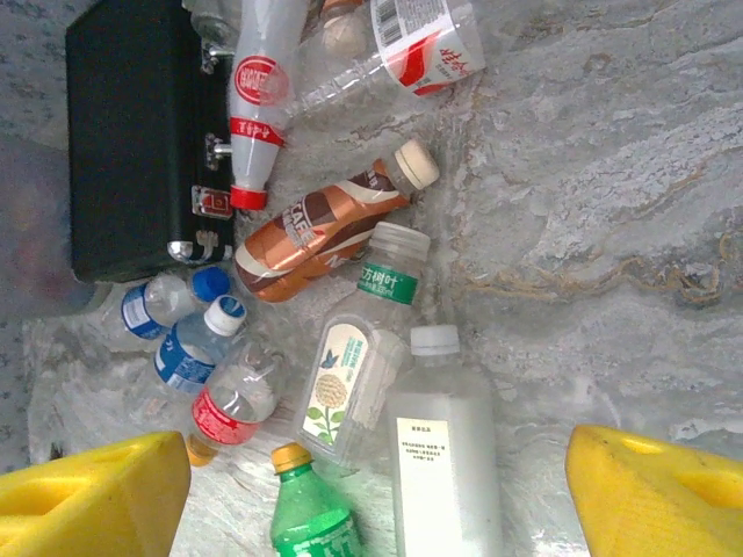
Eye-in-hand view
Question: Robot gripper fingers open to 4 cm: is the wide white cap near (437, 339) too wide to fit between them? Answer yes or no.
Answer: no

Question: Relative position in the image: is the black case near (151, 209) right or left of the green-labelled bottle near (314, 525)?
Answer: left

Question: which way does the black case near (151, 209) need to move to get to the wide white cap near (437, 339)? left or right?
Answer: right

Question: The wide white bottle near (439, 403) is the goal: which vertical direction on screen gets the green-labelled bottle near (314, 525) there?
Answer: up

Question: Horizontally in the photo, is the path from the wide white bottle near (439, 403) to the green-labelled bottle near (314, 525) to the right or to the left?
Answer: left

Question: Camera-relative depth: does the black case near (151, 209) move closer or farther to get to the wide white cap near (437, 339)?
Answer: closer

Question: Which way, closer to the camera or farther from it, must the black case near (151, 209) be carried to arrive at the wide white bottle near (439, 403)?
Answer: closer

